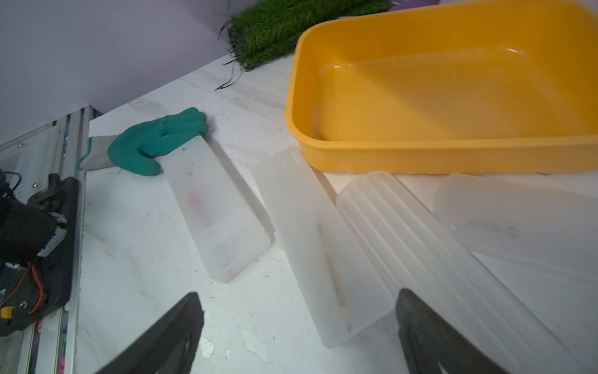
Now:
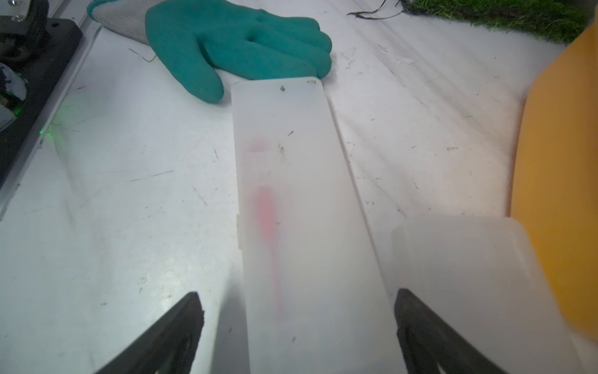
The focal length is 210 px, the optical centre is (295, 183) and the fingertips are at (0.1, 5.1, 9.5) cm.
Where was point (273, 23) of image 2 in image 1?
[173, 120]
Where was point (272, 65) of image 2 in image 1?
[177, 141]
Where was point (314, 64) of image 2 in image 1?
[197, 129]
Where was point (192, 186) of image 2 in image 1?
[161, 213]
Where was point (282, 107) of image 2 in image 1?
[189, 157]
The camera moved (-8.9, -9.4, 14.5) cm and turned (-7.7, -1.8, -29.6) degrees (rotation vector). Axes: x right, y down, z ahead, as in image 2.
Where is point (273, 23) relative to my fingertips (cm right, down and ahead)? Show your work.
Same point in image 1: (173, 120)
Lens distortion: small, but non-square pixels can throw off triangulation
Depth by eye ~ 19.7 cm
Right of the camera ~ -2.0 cm
Down from the camera ~ -14.0 cm
Offset = (right, down, depth) - fingertips = (-2.0, -14.0, 19.7) - (0.1, 5.1, 9.5) = (-2.1, -19.1, 10.2) cm
Between the fingers? no
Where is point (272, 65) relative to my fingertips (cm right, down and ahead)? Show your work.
Same point in image 1: (177, 141)
Lens distortion: small
With the camera's turn undone = (177, 141) rotated by (7.7, 1.8, 29.6) degrees = (224, 58)
Parallax in x = 224 - 272 = -48 px
Pixels from centre = 224 - 295 = -71 px
Depth = (focal length * move right - pixels from centre * move ahead) / parallax = (210 * (-8.9) - (-71) * 14.5) / (-48) = (-1869 - (-1029.5)) / (-48) = -839.5 / (-48) = 17.5 cm
Right of the camera ~ -1.9 cm
Down from the camera ~ -9.1 cm
Offset = (right, down, depth) - fingertips = (-1.9, -9.1, 17.5) - (0.1, 5.1, 9.5) = (-2.0, -14.2, 8.0) cm
Between the fingers? no
